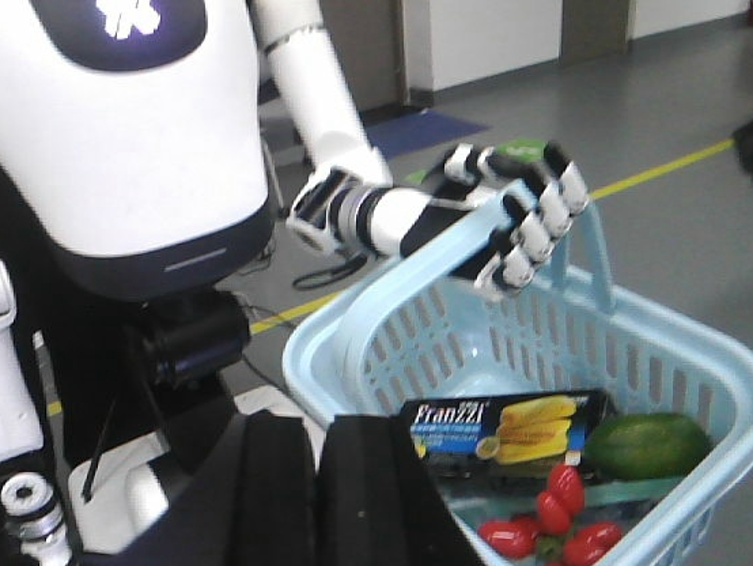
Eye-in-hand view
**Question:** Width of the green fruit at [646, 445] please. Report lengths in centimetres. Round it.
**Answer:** 5 cm.

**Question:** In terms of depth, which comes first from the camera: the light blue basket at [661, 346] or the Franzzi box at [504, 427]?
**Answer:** The light blue basket.

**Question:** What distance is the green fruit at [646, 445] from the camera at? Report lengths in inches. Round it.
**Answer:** 18 in.

